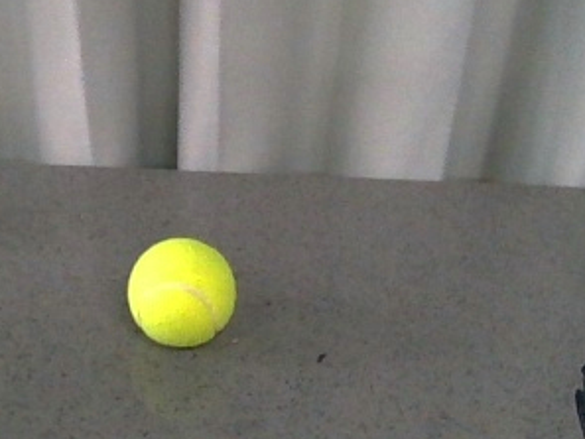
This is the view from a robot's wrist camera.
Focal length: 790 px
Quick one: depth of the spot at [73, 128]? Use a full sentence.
From the lens, the spot at [73, 128] is about 65.8cm away.
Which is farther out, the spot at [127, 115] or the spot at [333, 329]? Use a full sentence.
Given the spot at [127, 115] and the spot at [333, 329], the farther one from the lens is the spot at [127, 115].
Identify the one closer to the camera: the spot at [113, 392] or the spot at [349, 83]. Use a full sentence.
Of the two, the spot at [113, 392] and the spot at [349, 83], the one nearest the camera is the spot at [113, 392].
